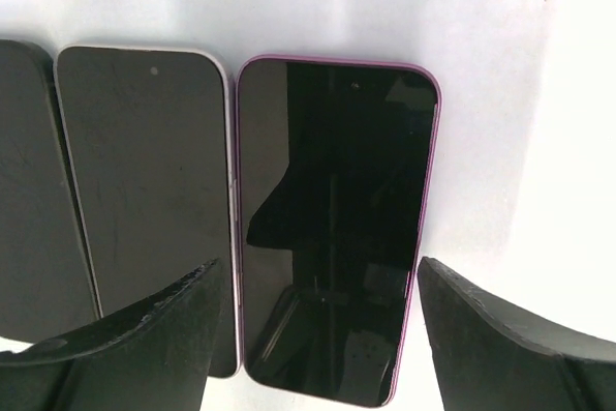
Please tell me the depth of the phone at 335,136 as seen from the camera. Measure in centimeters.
14.5
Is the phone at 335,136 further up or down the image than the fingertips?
up
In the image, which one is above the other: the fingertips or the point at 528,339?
the fingertips
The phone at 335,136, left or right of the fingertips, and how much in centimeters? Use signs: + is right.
+0.5
